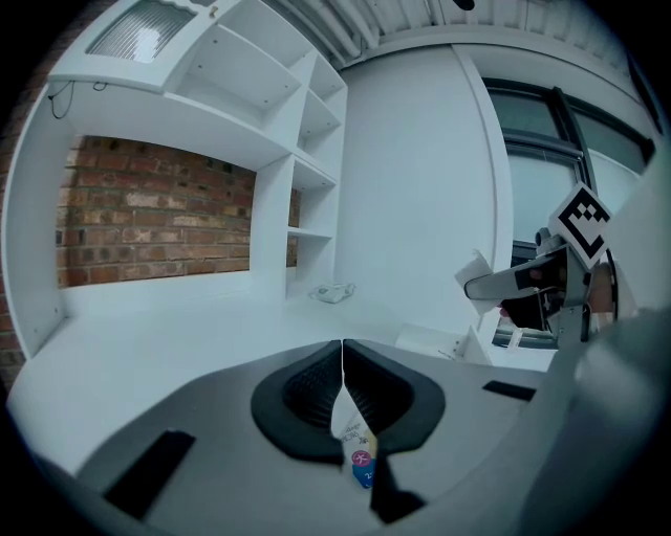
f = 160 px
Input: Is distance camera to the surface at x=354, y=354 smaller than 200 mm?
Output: yes
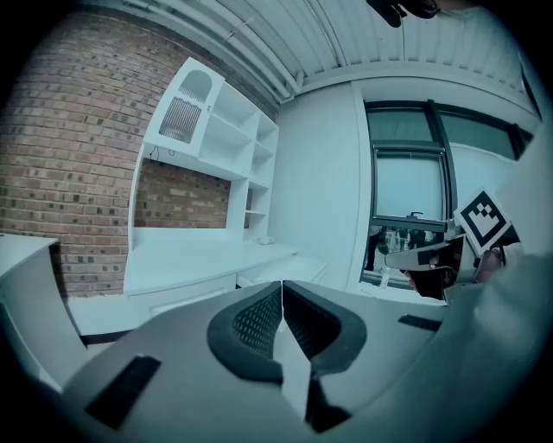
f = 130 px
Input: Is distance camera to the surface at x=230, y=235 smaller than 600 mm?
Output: no
